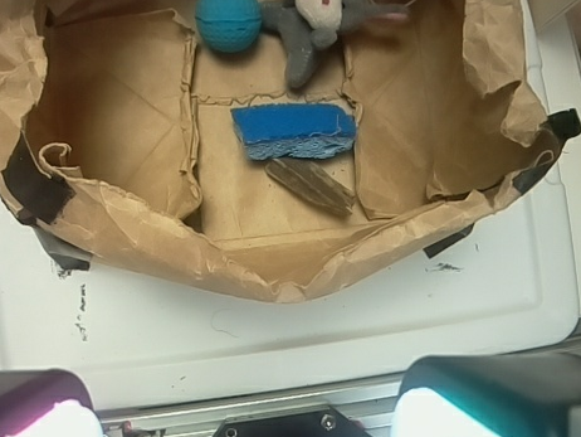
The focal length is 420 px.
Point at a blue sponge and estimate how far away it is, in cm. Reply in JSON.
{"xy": [293, 130], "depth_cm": 24.3}
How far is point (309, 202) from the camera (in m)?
0.265
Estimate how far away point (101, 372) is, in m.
0.266
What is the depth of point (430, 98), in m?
0.266
